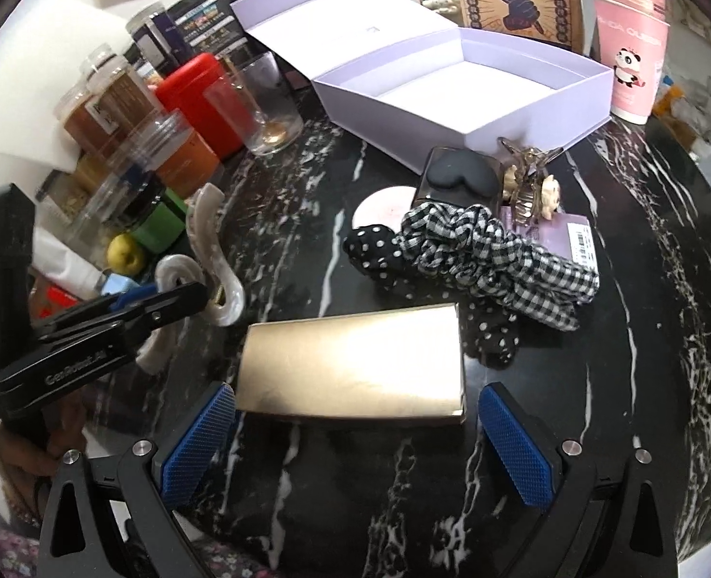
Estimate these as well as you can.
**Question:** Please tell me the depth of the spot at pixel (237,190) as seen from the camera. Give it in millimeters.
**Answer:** Approximately 299 mm.

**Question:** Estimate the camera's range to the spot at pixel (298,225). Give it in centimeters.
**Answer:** It's roughly 22.7 cm from the lens.

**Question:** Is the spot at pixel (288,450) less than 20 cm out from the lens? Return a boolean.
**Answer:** true

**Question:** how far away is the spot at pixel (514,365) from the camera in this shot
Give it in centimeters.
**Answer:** Close to 12.5 cm.

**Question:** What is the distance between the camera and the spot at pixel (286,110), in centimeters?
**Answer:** Roughly 27.9 cm.

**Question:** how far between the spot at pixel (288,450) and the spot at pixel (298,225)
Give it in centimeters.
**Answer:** About 16.2 cm, straight-line.

